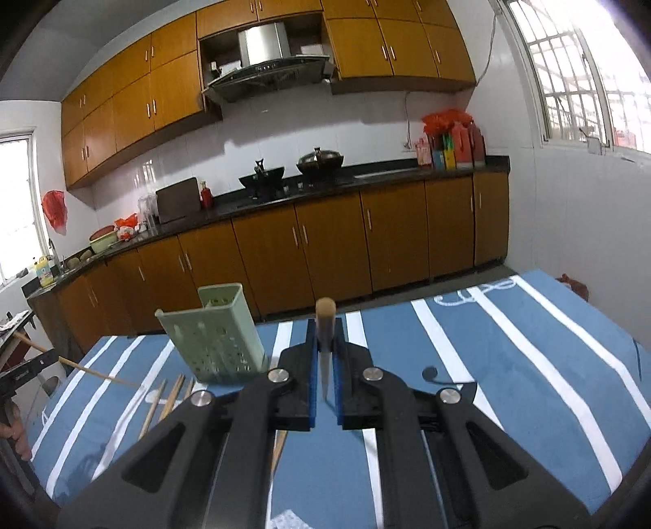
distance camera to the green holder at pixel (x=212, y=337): 1.0 ft
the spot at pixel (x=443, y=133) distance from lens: 5.3 ft
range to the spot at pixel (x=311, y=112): 5.5 ft
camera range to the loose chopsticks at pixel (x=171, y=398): 1.0 ft
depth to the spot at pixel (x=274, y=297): 5.2 ft
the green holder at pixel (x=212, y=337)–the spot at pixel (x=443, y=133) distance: 6.8 ft
